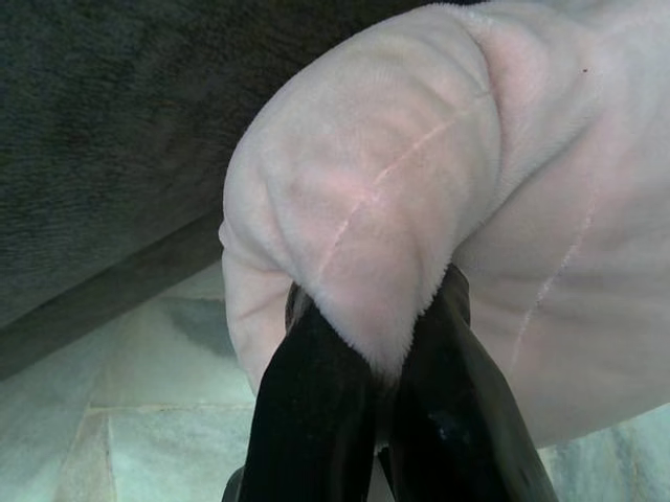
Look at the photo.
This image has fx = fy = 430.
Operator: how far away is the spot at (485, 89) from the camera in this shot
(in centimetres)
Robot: I'd estimate 7.2cm.
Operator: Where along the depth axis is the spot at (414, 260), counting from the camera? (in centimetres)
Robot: About 6.0cm from the camera.
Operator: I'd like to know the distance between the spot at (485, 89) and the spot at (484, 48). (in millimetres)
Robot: About 13mm.
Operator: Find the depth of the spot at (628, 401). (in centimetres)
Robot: That's 11.0cm.
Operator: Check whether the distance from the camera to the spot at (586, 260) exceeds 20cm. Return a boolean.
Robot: False
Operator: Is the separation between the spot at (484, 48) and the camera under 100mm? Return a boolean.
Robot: True
